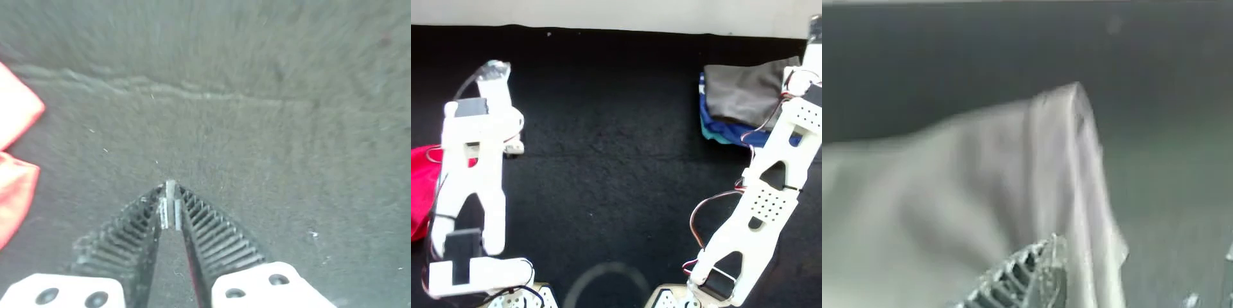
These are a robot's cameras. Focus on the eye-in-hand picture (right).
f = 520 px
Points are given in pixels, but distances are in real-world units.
Straight-line distance, the spot at pixel (1139, 228) to the spot at pixel (910, 120): thirteen centimetres.
Straight-line distance, the spot at pixel (1127, 137) to the spot at pixel (1065, 48): seven centimetres.
Straight-line distance, the spot at pixel (1165, 240) to the spot at pixel (1098, 31): fourteen centimetres.
In this image, the depth of the spot at pixel (1165, 240) is roughly twenty-seven centimetres.
The distance from the camera to the spot at pixel (1065, 48) is thirty-two centimetres.
